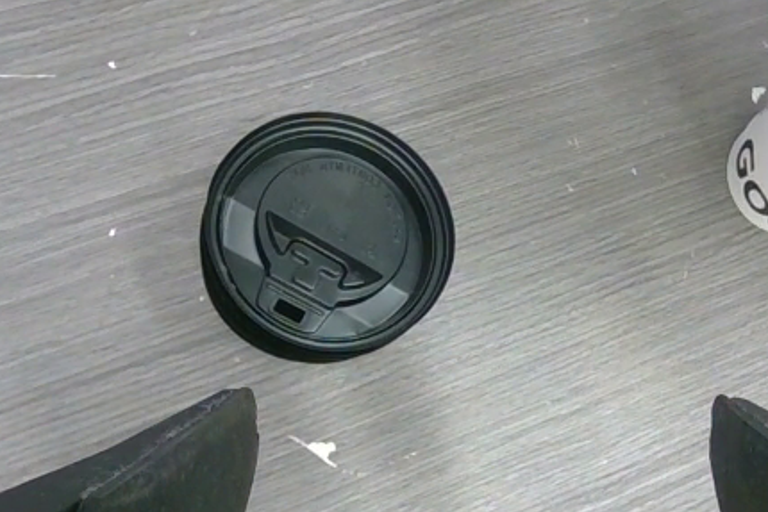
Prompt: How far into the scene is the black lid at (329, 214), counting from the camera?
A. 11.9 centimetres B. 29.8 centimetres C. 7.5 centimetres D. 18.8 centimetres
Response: B. 29.8 centimetres

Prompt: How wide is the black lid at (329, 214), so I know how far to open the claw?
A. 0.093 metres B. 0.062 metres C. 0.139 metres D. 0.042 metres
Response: A. 0.093 metres

